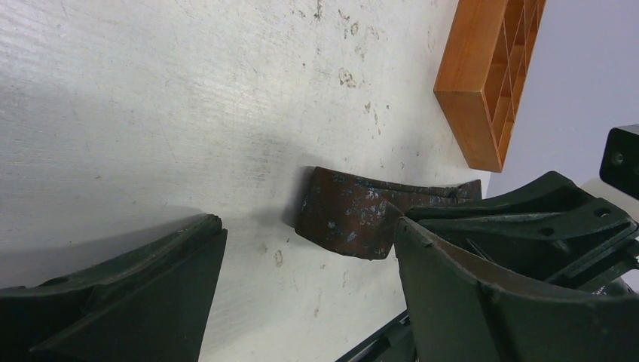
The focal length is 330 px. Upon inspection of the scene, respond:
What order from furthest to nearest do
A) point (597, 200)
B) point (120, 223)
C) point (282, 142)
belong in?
point (597, 200) → point (282, 142) → point (120, 223)

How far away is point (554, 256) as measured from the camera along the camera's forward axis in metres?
0.203

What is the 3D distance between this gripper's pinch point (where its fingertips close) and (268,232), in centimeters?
4.2

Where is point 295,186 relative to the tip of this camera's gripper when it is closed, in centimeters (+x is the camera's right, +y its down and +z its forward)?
(-0.8, -1.6, 4.6)

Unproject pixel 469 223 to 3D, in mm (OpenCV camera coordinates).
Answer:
(99, 25, 212)

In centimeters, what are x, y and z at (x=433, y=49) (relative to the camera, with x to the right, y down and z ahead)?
(11.6, -13.6, 32.5)

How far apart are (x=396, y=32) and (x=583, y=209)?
0.180 meters

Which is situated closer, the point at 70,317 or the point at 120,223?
the point at 70,317

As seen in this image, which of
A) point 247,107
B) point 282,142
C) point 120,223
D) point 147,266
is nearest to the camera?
point 147,266

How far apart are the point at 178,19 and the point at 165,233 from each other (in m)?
0.084

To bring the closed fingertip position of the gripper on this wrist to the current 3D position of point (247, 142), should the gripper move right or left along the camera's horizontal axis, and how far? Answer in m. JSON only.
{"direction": "left", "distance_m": 0.029}

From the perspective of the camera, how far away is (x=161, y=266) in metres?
0.092

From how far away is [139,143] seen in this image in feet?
0.392

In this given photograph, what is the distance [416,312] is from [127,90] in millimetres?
127

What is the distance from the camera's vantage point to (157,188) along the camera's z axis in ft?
0.420

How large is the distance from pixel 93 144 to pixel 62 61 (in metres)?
0.026

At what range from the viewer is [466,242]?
211 millimetres

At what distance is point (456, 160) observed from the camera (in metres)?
0.469

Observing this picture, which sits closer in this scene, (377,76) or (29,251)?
(29,251)

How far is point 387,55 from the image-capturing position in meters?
0.253

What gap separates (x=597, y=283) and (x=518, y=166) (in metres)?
0.629

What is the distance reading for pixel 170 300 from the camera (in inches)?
3.85

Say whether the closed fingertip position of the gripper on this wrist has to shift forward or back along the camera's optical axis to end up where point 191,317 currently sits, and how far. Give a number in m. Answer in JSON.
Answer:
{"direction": "back", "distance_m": 0.036}

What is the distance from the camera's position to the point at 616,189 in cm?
22.4

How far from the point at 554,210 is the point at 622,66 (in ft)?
2.193

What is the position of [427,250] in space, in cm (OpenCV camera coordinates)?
(3.4, 2.0, 10.2)

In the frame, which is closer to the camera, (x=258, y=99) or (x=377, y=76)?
(x=258, y=99)
